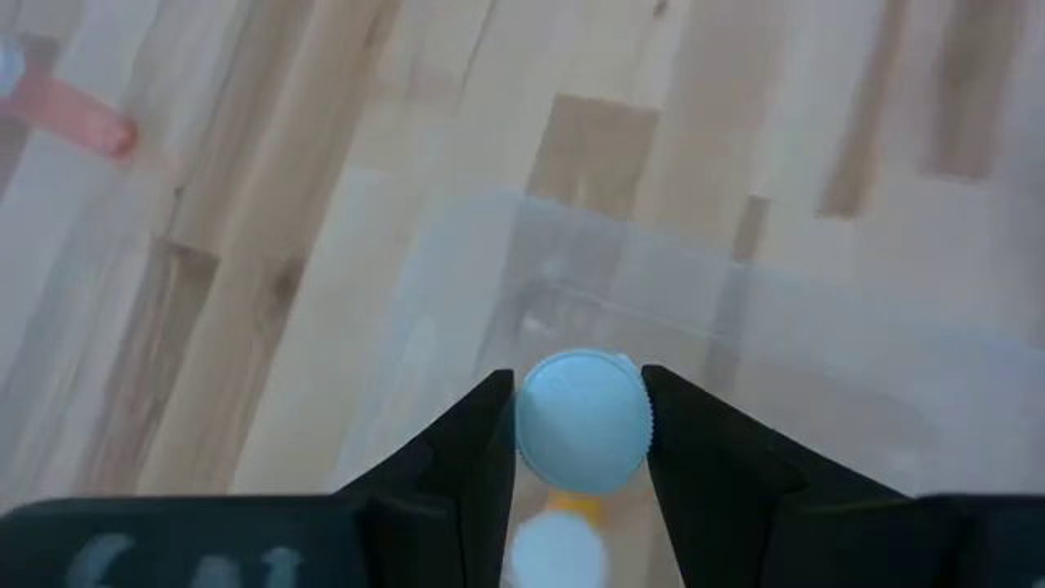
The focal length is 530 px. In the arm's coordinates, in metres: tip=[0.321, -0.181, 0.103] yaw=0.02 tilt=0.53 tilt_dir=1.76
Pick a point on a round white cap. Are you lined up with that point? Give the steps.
Round white cap: at (582, 400)
Spot straight below the gripper: (575, 391)
Error right in the image ≈ 0.001 m
Error up in the image ≈ -0.002 m
Image right, in the arm's axes = (cos(yaw), sin(yaw)) = (cos(0.02), sin(0.02)) = (1.000, 0.020)
Image up, in the arm's axes = (-sin(yaw), cos(yaw)) = (-0.020, 1.000)
Move = error right · image right + error up · image up = 0.001 · (1.000, 0.020) + (-0.002) · (-0.020, 1.000) = (0.001, -0.002) m
Target = tip + move = (0.321, -0.181) + (0.001, -0.002) = (0.322, -0.183) m
Length of the move = √(0.001² + (-0.002)²) = 0.002 m
Lined up (within 0.02 m)? 0.002 < 0.02, so yes
